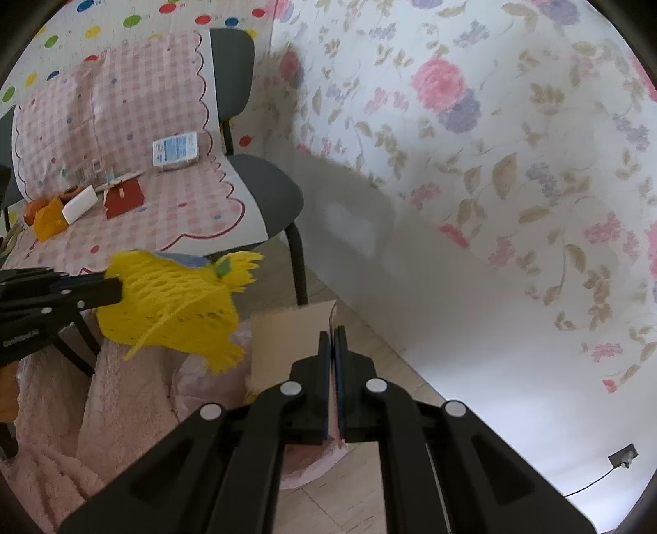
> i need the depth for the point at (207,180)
15.1 in or so.
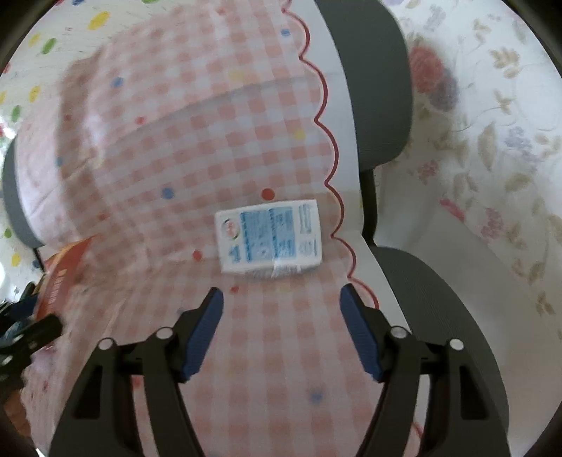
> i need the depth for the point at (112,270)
11.2 in or so.
